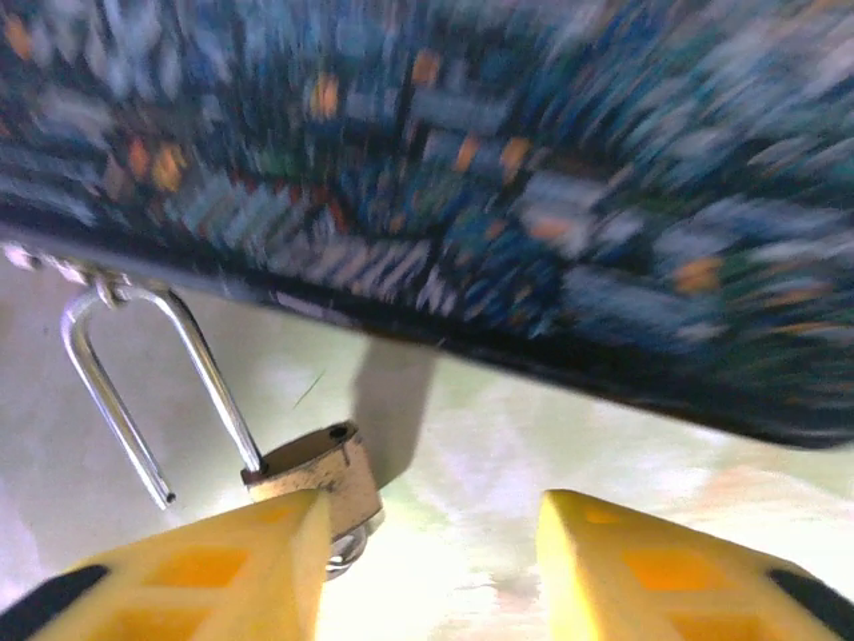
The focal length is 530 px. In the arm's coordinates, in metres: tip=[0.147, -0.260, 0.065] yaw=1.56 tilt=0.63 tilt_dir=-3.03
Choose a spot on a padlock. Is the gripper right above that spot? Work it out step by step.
Padlock: pixel (327, 460)
Where the gripper would land: (449, 449)
Offset right in the image ≈ -0.028 m
Offset up in the image ≈ 0.000 m
Image right, in the arm's axes = (cos(yaw), sin(yaw)) = (cos(1.56), sin(1.56)) = (0.011, 1.000)
Image up, in the arm's axes = (-sin(yaw), cos(yaw)) = (-1.000, 0.011)
Move = offset right · image right + offset up · image up = -0.028 · (0.011, 1.000) + 0.000 · (-1.000, 0.011) = (0.000, -0.028) m
Target = tip + move = (0.147, -0.260) + (0.000, -0.028) = (0.147, -0.288) m
Length of the move = √(0.000² + (-0.028)²) = 0.028 m
Lined up (within 0.02 m)? 0.028 ≥ 0.02, so no
